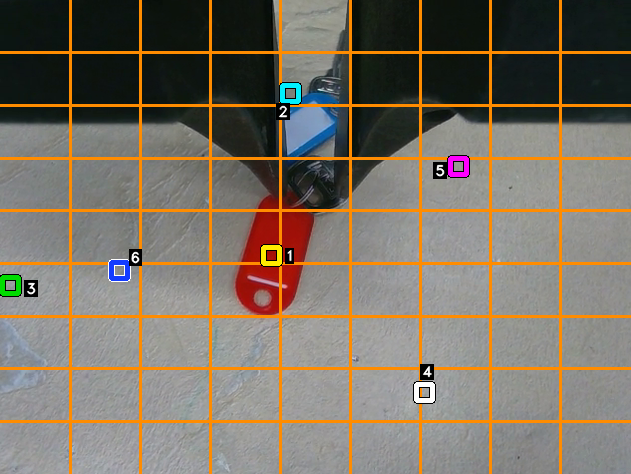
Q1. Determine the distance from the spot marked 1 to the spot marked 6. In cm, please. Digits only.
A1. 5.5

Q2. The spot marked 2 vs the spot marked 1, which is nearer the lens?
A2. spot marked 1

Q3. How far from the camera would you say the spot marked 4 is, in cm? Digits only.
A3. 13.5

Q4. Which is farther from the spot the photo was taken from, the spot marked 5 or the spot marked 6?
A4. spot marked 5

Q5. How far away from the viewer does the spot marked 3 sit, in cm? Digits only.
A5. 13.3

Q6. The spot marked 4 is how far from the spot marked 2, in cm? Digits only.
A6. 13.4

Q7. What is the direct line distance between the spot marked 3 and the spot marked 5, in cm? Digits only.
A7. 17.9

